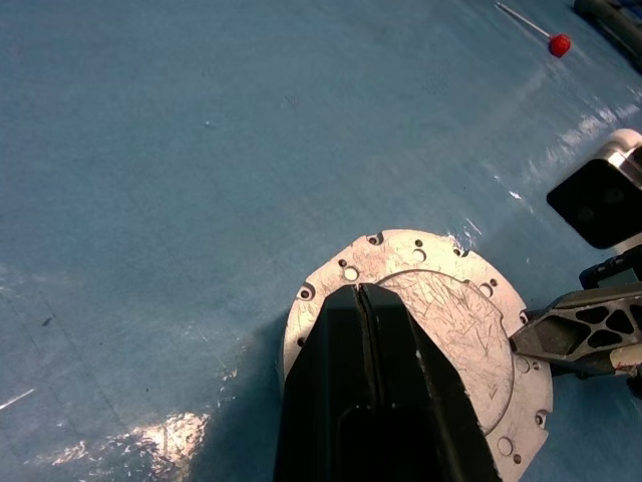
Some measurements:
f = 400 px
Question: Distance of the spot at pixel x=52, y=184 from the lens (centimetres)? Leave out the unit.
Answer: 15.9

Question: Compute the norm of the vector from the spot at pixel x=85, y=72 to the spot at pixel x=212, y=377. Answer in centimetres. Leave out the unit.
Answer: 16.0

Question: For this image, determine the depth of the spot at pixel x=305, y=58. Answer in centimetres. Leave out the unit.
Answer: 27.8

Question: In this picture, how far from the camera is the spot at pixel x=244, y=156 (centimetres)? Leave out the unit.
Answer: 20.7

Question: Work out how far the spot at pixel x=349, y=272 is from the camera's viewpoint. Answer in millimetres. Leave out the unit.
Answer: 119

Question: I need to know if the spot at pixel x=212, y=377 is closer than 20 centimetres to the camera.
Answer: yep

